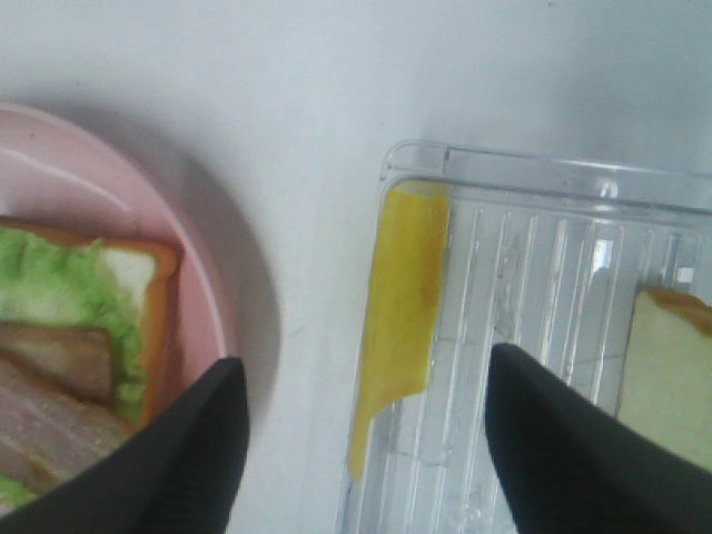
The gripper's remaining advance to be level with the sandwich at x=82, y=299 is 96 millimeters.
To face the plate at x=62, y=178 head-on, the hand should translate 120 millimeters to the left and 15 millimeters up.
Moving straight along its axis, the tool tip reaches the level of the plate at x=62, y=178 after 131 millimeters.
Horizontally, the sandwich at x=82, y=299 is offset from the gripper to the left.
